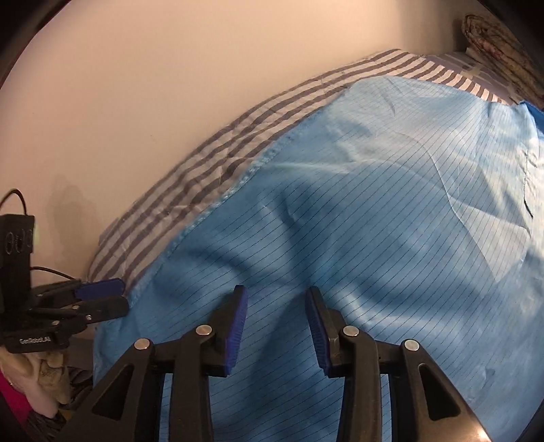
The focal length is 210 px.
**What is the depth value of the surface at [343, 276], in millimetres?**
Approx. 127 mm.

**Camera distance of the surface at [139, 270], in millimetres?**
Approx. 190 mm.

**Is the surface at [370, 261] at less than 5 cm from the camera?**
No.

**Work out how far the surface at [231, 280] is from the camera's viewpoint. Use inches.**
Approx. 5.8 in.

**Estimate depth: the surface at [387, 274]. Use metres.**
Approx. 0.116 m.

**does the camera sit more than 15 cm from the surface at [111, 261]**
Yes.

